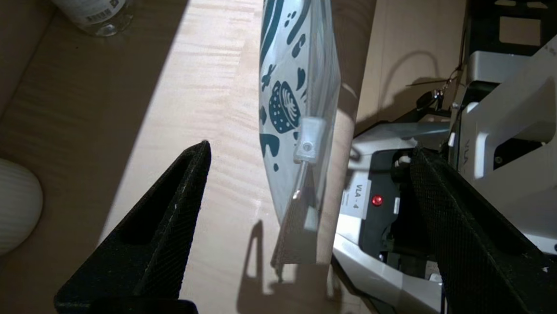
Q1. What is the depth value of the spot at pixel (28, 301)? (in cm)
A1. 27.6cm

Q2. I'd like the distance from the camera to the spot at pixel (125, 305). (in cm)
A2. 6.4cm

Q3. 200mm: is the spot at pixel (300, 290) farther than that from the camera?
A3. yes

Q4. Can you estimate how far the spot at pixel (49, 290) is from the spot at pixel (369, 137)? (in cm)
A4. 73.6cm

